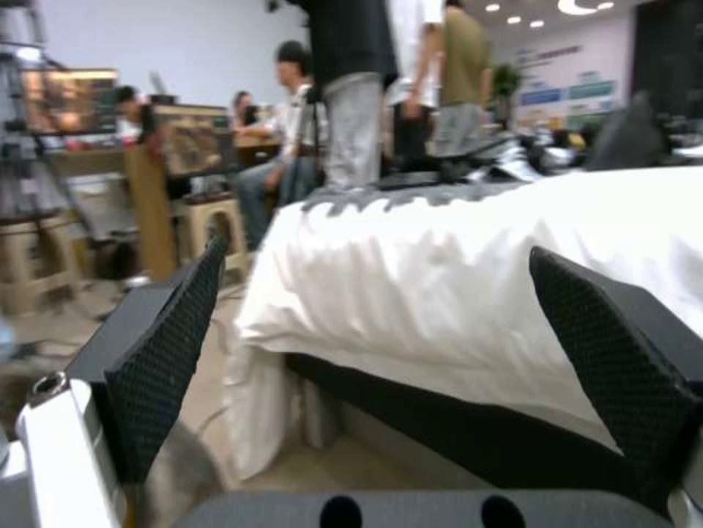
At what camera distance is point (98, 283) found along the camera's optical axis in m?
2.355

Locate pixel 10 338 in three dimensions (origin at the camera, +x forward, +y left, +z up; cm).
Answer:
(147.8, 144.5, -22.0)

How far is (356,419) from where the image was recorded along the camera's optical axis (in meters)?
0.949

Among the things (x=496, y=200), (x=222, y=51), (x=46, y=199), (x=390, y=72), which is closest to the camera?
(x=496, y=200)

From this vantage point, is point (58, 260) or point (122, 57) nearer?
point (58, 260)

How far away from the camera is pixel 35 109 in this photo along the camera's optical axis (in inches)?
80.48

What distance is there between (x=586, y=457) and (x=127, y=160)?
8.441 ft

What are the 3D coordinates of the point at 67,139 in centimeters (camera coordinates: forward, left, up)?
(223.5, 183.2, 61.3)

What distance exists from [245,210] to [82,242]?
1183 mm

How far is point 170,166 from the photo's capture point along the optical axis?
1.919 metres

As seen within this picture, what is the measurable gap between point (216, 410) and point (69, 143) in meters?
1.995

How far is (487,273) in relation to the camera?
477mm

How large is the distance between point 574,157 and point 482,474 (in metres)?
0.737

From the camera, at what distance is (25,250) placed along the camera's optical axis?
197.6 centimetres

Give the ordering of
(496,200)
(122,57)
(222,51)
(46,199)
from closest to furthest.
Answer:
(496,200), (46,199), (122,57), (222,51)

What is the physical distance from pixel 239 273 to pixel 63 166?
118.1cm

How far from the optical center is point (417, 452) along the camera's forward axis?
827mm

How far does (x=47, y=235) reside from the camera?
2.067 meters

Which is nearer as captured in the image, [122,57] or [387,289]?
[387,289]

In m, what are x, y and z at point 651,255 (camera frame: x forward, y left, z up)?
(0.362, -0.303, 0.010)

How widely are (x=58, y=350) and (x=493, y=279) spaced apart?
1.897 metres

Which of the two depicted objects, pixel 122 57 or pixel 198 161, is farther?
pixel 122 57

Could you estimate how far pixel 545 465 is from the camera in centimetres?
51.2
